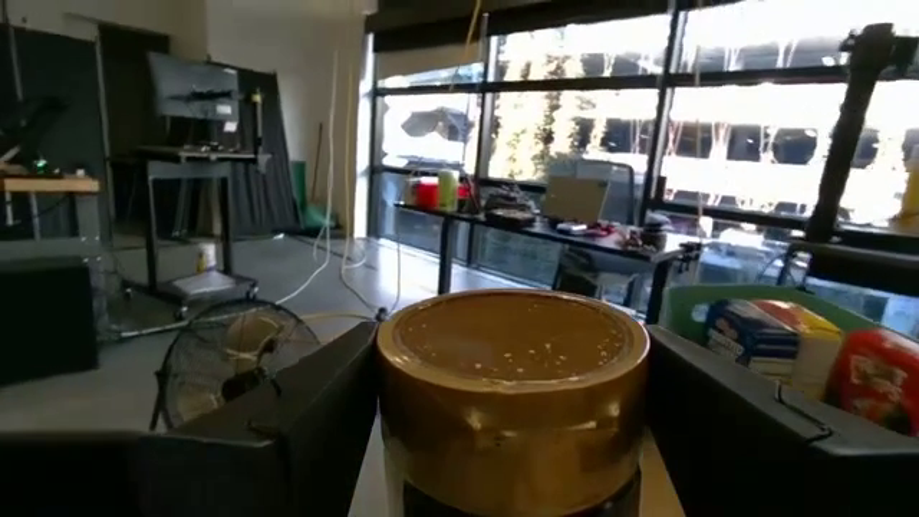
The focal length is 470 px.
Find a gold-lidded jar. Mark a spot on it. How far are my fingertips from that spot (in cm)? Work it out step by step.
Where the fingertips would meet: at (506, 344), depth ≈ 11.0 cm
Gold-lidded jar: at (514, 368), depth ≈ 8.9 cm
Ahead = object depth - fingertip depth = 8.9 - 11.0 = -2.1 cm
Right of the fingertips ≈ 0.0 cm
Down from the fingertips ≈ 0.1 cm
Total distance = sqrt(ahead^2 + right^2 + down^2) = sqrt((-2.1)^2 + 0.0^2 + 0.1^2) = 2.1 cm
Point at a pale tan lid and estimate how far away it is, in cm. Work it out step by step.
Position in the image: (524, 339)
Edge pixels: (378, 340), (646, 340)
Size in the image = 646 - 378 = 268 px
Physical size ≈ 5.3 cm
Depth = focal length * physical size / size in the image = 470 * 5.3 / 268 = 9.3 cm
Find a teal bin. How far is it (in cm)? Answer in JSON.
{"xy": [687, 299], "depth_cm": 48.2}
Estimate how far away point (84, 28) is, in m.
3.317
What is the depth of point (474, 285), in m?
3.831
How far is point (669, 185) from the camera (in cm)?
324.5
